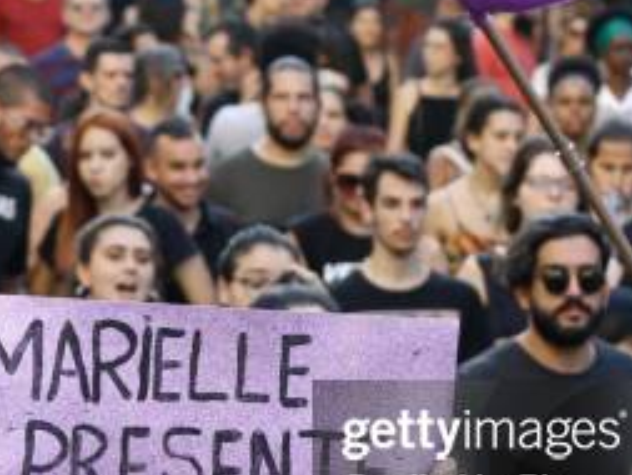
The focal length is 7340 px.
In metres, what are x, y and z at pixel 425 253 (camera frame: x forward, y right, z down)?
(24.26, 0.36, 0.05)

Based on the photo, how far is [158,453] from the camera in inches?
462

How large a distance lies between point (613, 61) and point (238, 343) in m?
23.4

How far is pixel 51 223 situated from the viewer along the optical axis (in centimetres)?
2469

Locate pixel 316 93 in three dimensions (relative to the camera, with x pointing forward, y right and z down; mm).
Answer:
(27071, 0, -529)

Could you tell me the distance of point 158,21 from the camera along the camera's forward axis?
1467 inches

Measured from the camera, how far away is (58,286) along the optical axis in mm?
24394

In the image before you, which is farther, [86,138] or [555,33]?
[555,33]

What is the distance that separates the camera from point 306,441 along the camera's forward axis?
11.8 meters

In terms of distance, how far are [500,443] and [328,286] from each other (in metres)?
10.5

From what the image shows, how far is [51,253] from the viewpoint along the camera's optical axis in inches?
964

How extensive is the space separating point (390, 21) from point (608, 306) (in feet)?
103

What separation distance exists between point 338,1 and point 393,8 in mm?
1865

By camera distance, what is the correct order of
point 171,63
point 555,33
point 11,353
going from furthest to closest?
1. point 555,33
2. point 171,63
3. point 11,353

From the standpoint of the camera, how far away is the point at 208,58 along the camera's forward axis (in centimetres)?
3610

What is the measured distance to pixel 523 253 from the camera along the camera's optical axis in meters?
19.1

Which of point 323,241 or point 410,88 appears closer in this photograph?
point 323,241

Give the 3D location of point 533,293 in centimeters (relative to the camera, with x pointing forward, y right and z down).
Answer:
(1906, 56, 15)

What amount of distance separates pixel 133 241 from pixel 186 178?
4.20 metres

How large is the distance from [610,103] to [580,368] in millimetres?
15443

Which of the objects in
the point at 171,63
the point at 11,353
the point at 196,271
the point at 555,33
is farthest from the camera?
the point at 555,33

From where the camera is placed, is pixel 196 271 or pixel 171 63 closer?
pixel 196 271

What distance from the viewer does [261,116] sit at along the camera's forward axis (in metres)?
30.2
